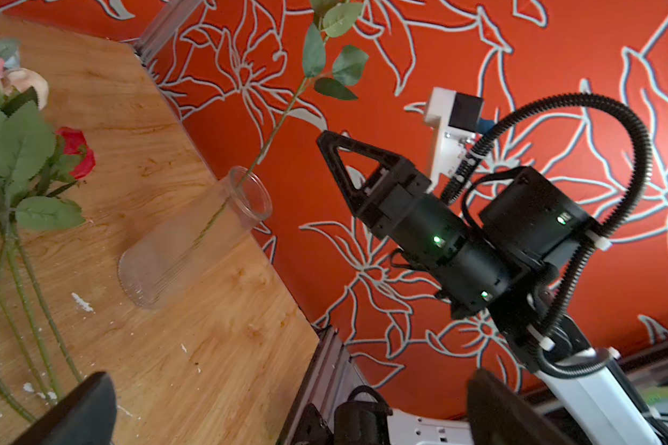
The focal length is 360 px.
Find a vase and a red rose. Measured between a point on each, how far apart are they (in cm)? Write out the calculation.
Vase: at (189, 242), depth ≈ 42.3 cm
Red rose: at (71, 135), depth ≈ 44.1 cm
Difference in the image plane ≈ 19.2 cm
Depth difference = 44.1 - 42.3 = 1.8 cm
Straight-line distance = √(difference in the image plane² + depth difference²) = √(19.2² + 1.8²) = 19.3 cm
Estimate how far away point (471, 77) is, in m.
0.639
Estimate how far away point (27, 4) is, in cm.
57.6
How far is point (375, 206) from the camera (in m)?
0.316
